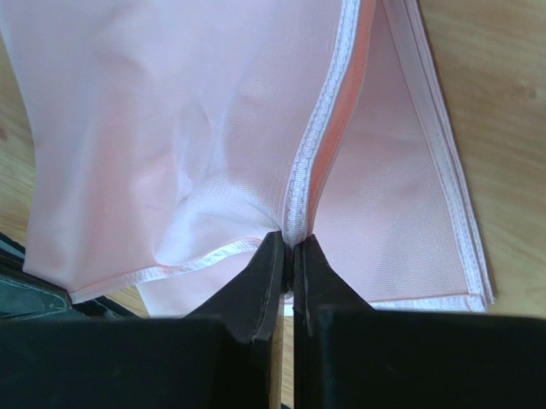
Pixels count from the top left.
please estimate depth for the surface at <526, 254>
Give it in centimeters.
18.9
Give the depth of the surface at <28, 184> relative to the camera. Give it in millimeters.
359
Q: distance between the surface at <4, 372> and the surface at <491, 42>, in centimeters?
18.5
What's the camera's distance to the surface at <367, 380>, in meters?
0.031
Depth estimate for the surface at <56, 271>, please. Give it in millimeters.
244
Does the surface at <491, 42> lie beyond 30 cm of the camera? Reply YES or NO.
NO
